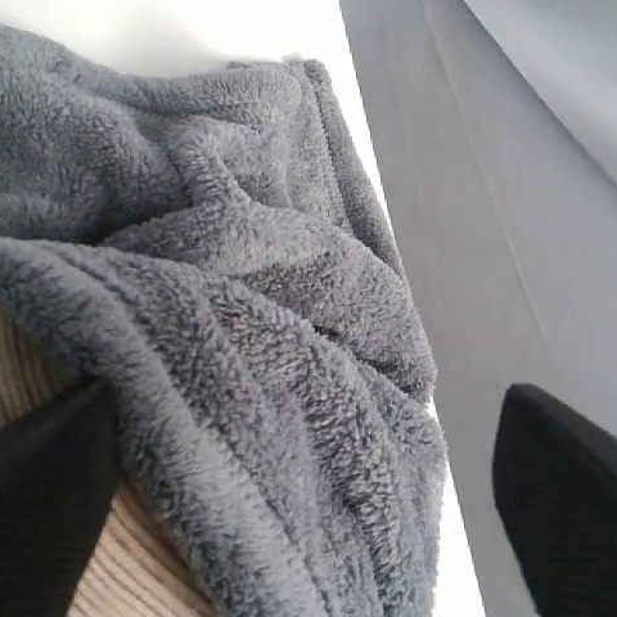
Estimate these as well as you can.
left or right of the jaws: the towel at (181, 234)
left

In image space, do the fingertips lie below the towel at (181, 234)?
yes

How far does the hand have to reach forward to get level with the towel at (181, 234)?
around 10 centimetres

